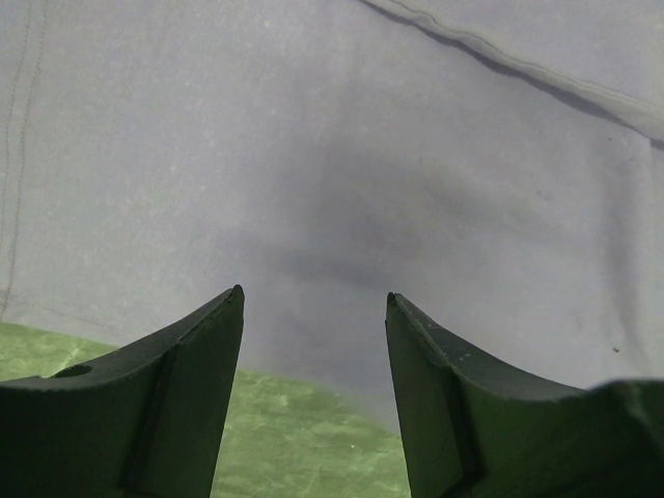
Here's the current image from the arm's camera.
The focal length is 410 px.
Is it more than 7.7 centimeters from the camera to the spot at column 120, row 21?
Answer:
Yep.
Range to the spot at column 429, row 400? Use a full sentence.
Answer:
From where the picture was taken, the spot at column 429, row 400 is about 8.6 centimeters away.
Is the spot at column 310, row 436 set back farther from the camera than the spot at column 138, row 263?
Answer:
Yep.
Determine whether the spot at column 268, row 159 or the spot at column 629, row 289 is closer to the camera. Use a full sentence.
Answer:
Between the spot at column 268, row 159 and the spot at column 629, row 289, the lens is nearest to the spot at column 268, row 159.
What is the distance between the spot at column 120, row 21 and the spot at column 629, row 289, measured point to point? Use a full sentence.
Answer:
Measured point to point, the spot at column 120, row 21 and the spot at column 629, row 289 are 32.6 centimeters apart.
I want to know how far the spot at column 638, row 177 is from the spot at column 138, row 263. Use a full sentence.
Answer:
The spot at column 638, row 177 and the spot at column 138, row 263 sit about 29.1 centimeters from each other.
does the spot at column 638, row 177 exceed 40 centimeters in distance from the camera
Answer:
Nope.
